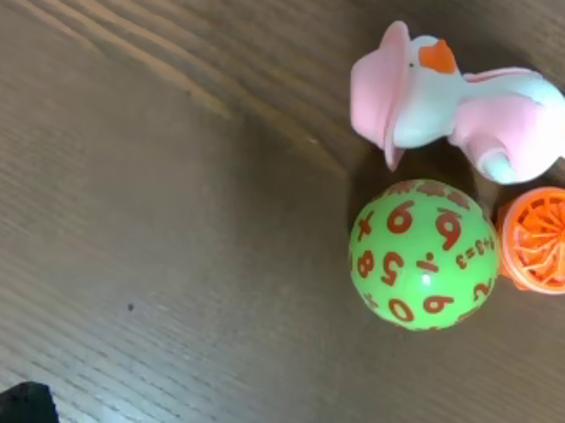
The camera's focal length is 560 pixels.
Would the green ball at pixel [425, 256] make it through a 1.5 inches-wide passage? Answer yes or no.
no
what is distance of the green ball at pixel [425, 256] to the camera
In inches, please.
8.7 inches
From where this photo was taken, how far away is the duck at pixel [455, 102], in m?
0.253 meters
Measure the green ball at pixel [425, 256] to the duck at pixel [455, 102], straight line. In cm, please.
7.7 centimeters
